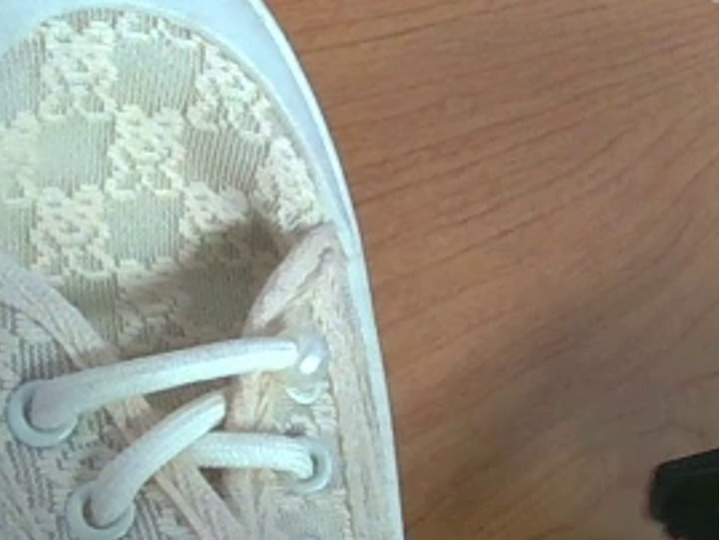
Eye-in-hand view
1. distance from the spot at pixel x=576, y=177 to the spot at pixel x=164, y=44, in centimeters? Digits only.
15.7
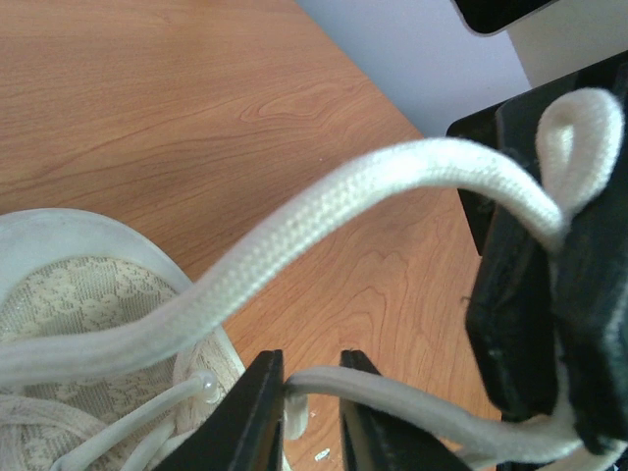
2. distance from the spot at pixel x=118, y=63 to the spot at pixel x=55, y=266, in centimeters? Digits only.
20.8
